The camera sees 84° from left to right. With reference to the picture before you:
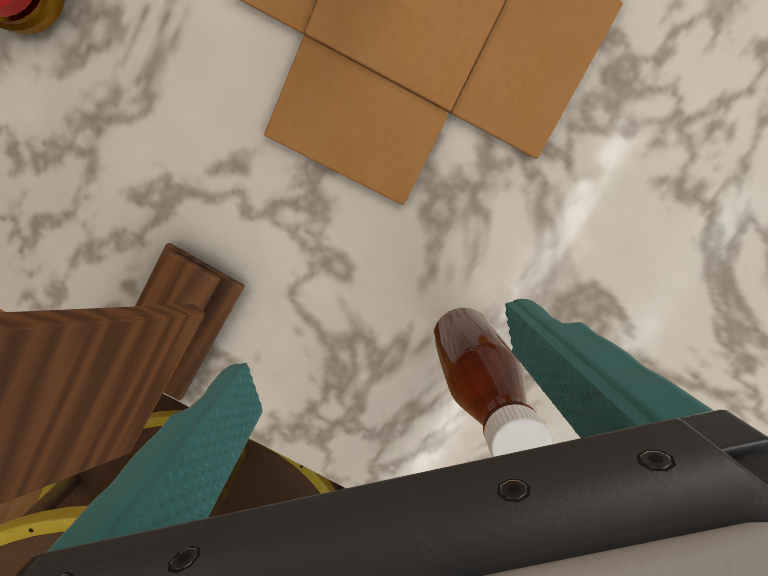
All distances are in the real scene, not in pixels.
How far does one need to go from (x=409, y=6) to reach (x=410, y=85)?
6.0 centimetres

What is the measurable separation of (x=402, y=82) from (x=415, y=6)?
2.32 inches

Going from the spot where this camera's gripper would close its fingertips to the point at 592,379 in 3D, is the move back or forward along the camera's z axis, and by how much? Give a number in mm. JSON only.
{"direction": "back", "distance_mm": 77}

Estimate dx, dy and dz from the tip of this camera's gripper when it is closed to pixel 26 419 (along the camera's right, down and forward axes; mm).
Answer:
(-201, 45, 60)

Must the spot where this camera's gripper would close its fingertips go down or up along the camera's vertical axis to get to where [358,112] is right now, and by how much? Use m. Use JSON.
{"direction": "up", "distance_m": 0.184}

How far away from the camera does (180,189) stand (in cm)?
39.6

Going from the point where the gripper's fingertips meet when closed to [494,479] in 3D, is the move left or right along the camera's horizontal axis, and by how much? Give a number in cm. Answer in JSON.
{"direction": "right", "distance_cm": 1.8}

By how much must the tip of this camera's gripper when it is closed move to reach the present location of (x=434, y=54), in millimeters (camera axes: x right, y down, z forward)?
(44, -228, 180)

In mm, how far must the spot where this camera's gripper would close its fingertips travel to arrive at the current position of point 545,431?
113

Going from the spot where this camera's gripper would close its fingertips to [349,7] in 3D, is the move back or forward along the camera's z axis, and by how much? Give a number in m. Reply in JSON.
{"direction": "forward", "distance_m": 0.171}

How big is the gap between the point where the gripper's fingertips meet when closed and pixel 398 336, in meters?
0.249

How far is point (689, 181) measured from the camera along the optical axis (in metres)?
0.398

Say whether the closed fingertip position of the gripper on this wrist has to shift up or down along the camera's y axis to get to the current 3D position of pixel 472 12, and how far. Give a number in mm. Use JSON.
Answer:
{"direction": "up", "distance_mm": 259}

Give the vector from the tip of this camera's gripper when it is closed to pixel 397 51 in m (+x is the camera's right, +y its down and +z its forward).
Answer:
(0.013, -0.230, 0.179)

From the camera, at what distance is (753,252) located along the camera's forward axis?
1.358 ft

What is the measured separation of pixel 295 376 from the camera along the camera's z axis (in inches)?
17.36

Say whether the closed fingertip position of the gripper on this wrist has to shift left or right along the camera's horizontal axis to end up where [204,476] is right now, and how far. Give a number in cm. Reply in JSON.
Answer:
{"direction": "left", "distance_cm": 5.3}

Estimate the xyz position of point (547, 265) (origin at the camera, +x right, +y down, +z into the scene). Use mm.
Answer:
(158, -22, 415)

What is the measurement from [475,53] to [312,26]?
139 mm

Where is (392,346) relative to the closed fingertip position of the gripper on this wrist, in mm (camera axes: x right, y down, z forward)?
(10, 29, 251)
